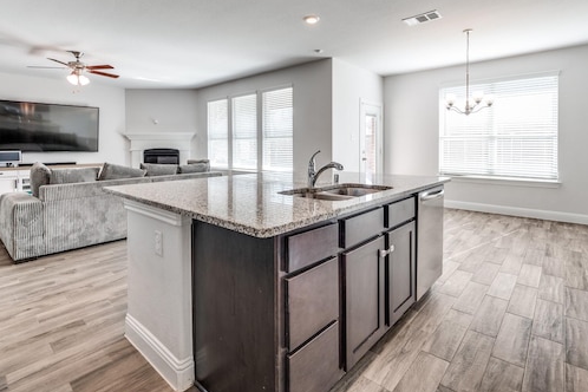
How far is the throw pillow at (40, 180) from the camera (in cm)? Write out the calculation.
Edge pixels: (41, 163), (37, 197)
Real size ≈ 38.2 cm
Size in the image = √((41 − 37)² + (197 − 163)²) = 34 px
Focal length ≈ 320 px
Distance = focal length × real size / size in the image = 320 × 38.2 / 34 = 359.5 cm
